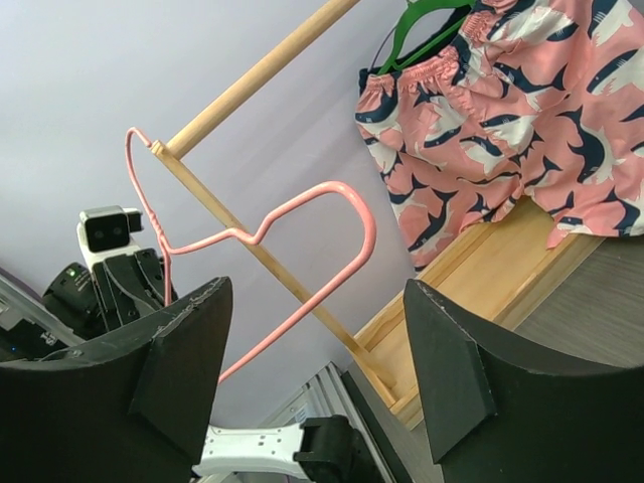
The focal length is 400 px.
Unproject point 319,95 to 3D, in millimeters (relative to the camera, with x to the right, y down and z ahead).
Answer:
(-8, -278, 750)

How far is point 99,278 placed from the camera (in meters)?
0.388

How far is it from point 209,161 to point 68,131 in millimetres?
235

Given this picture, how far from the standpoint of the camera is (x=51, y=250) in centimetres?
70.8

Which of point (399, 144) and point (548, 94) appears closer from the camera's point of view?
point (548, 94)

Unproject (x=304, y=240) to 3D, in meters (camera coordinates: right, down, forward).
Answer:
(-0.040, 0.000, 0.824)

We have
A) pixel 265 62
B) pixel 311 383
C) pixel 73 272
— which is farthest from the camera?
pixel 311 383

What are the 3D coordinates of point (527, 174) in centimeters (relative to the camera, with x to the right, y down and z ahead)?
(37.3, -12.1, 71.4)

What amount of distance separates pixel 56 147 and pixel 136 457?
2.459ft

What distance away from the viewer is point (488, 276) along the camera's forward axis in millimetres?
779

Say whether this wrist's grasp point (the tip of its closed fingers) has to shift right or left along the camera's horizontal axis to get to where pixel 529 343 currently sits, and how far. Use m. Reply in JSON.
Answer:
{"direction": "right", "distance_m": 0.049}

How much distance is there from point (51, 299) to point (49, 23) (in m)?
0.465

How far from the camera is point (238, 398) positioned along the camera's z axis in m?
0.887

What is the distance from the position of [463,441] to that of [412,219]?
0.769 m

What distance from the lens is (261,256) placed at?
0.599 m

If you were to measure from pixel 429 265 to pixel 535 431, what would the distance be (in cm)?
82.3

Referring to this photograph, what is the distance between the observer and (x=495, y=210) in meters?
0.812

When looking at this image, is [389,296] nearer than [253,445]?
No

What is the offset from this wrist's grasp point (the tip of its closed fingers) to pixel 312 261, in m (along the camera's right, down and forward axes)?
(-0.021, 0.025, 0.691)

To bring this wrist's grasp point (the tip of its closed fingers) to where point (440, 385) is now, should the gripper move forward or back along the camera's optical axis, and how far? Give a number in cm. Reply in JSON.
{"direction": "back", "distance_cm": 4.2}

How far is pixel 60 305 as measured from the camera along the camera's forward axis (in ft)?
1.424

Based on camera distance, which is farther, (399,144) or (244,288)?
(244,288)

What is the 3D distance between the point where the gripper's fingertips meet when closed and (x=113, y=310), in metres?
0.323

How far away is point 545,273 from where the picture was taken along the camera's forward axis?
0.649 meters

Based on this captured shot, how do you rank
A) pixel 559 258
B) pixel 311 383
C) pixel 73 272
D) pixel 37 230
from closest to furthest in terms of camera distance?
pixel 73 272
pixel 559 258
pixel 37 230
pixel 311 383

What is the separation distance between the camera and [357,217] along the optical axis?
83.8 centimetres

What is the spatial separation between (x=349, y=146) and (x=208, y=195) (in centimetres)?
34.2
